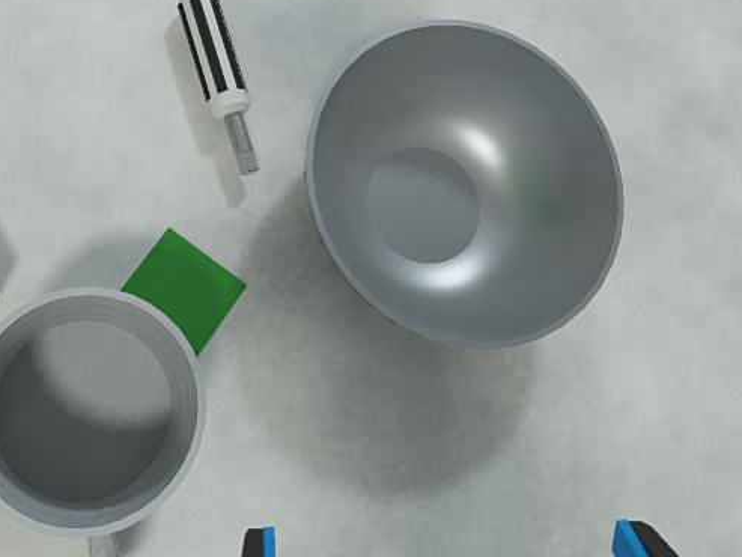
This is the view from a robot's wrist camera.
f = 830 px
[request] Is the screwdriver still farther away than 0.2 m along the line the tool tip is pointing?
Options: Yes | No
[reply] Yes
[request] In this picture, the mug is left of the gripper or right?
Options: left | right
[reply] left
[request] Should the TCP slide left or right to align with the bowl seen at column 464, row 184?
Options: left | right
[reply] right
